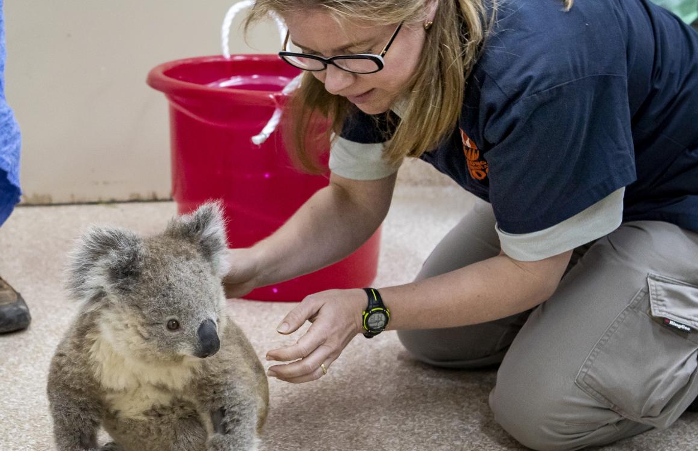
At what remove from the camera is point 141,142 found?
9.92 ft

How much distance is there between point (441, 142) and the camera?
156 cm

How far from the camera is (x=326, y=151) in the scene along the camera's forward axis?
1836 mm

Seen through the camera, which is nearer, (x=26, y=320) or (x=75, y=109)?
(x=26, y=320)

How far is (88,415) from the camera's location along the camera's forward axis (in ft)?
4.59

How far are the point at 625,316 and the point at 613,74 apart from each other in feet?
1.50

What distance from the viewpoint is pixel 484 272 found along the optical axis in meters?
1.56

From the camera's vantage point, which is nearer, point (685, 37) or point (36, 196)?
point (685, 37)

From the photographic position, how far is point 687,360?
173 centimetres

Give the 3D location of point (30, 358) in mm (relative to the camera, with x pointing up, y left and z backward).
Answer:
(-279, 665, -1983)

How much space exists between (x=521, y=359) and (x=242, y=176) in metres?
0.83

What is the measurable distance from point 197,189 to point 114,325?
1.02 meters

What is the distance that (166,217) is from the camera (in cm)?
293

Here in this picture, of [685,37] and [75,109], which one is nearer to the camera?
[685,37]

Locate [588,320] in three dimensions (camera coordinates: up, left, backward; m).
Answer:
(-0.16, -0.41, -1.72)

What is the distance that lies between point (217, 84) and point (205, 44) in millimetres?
527

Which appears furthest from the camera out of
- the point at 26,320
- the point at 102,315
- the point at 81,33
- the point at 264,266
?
the point at 81,33

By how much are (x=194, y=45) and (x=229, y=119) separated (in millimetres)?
858

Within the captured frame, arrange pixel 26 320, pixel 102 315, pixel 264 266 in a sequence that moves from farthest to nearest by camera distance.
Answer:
pixel 26 320 > pixel 264 266 > pixel 102 315

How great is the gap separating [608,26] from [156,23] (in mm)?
1743

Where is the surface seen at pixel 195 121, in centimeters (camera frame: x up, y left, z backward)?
(24, 36, -224)

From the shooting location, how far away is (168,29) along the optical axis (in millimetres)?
2925

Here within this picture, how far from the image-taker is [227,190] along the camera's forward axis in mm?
2284
